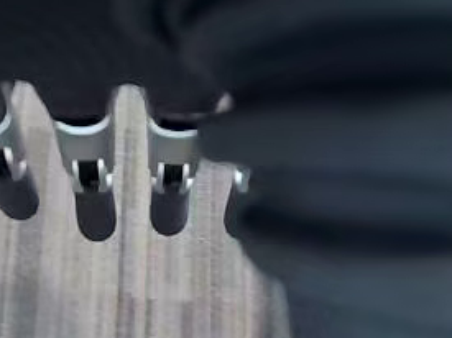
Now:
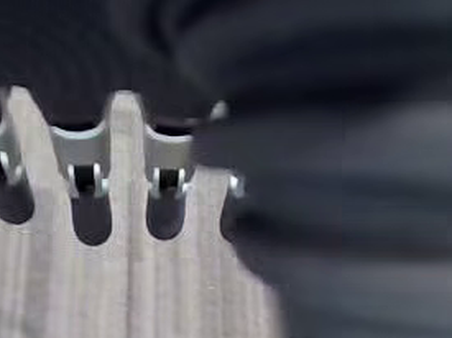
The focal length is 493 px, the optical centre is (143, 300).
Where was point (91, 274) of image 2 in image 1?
hidden
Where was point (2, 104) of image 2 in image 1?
on the gripper
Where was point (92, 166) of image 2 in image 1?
on the gripper
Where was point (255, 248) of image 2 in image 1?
on the gripper
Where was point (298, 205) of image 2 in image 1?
on the gripper
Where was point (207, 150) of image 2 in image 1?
on the gripper
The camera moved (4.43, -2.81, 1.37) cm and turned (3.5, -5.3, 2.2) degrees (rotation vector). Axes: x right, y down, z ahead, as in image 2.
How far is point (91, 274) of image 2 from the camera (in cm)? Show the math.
Match in image 1: hidden, so can't triangulate
Depth by eye ~ 61.4 cm
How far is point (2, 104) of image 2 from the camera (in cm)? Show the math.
Match in image 1: it moves with the camera, so can't triangulate
Depth by eye ~ 11.2 cm
